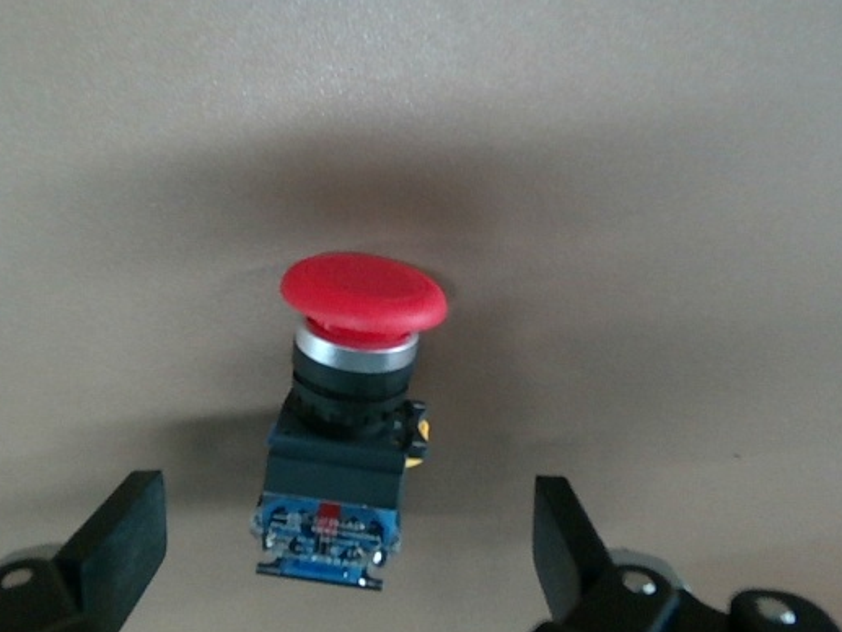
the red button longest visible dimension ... 0.038 meters
